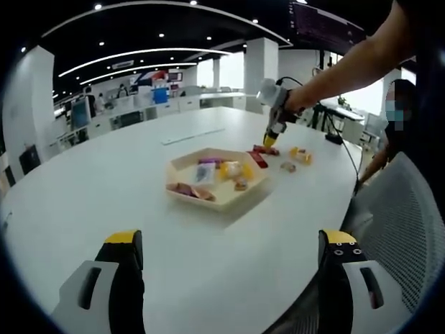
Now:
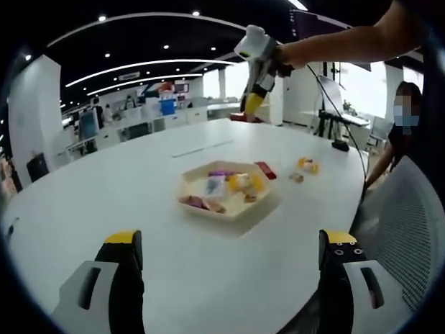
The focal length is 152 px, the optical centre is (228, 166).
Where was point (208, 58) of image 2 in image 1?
[203, 47]
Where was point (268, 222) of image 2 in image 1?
[259, 211]
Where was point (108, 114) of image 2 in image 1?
[101, 103]
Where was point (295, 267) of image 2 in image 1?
[286, 259]
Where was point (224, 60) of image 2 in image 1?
[220, 50]
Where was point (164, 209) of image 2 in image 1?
[152, 197]
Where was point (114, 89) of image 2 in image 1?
[107, 78]
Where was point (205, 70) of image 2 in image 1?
[199, 59]
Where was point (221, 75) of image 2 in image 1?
[216, 65]
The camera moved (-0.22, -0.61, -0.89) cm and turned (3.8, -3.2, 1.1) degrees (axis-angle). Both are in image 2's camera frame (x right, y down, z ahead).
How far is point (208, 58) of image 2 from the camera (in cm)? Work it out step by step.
Same point in image 1: (203, 47)
Lens distortion: too large to triangulate
Depth by eye ≈ 469.7 cm
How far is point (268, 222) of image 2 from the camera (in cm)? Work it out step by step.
Same point in image 1: (259, 211)
Lens distortion: small
With the camera's turn undone = (259, 211) rotated by (-3.8, 3.2, -1.1) degrees = (270, 222)
Disparity in x = 270 - 268 = 2 px, too small to triangulate
Depth by eye ≈ 26.1 cm
